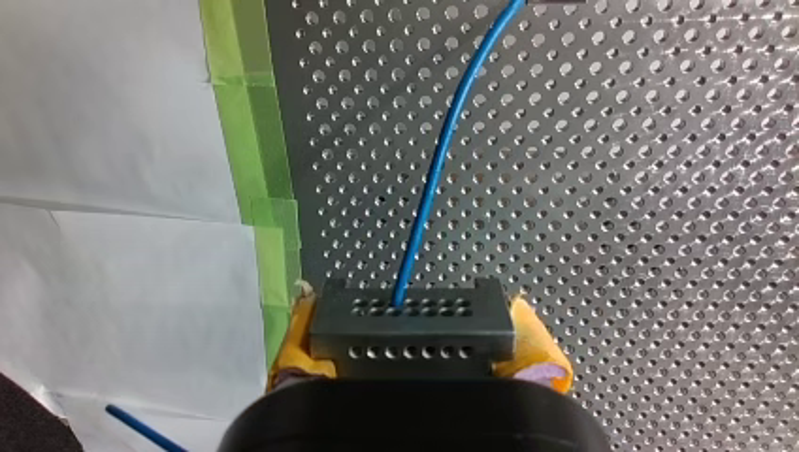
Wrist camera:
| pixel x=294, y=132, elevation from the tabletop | 0.0 centimeters |
